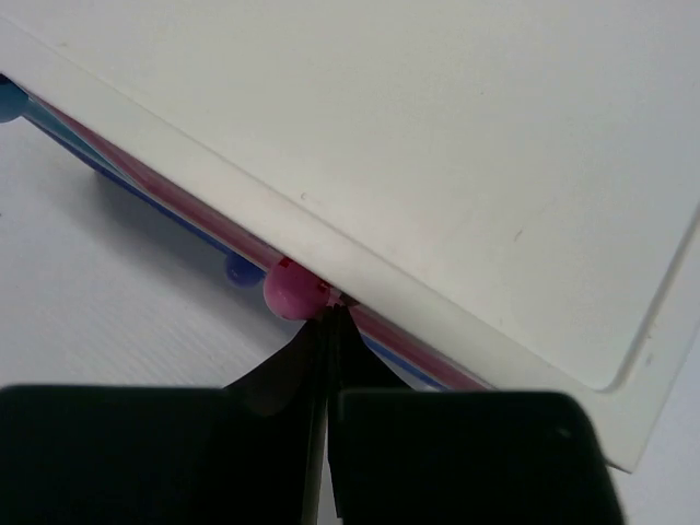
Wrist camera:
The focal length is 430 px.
Work out how far the pink knob at 288,293 is from the camera's viewpoint. Use centimetres. Leave out the unit.
11.9
what is distance of the surface at 639,508 to the camera
Use centimetres. Leave out the unit.
23.3
Range to the surface at 46,197, in centimetres? Leave out the unit.
24.1
How far is the surface at 221,341 from me, looking through this camera, in centimetres? Leave out the unit.
23.3
Based on this photo, what's the distance between the surface at 46,197 and the pink knob at 288,293, in centimetres? Leave out the unit.
20.3
From the surface at 172,282, how far is the surface at 191,305, in centimetres? Leave out the unit.
1.7
Guess how far the surface at 172,282 is from the lens. Use centimetres. Leave out the unit.
23.7
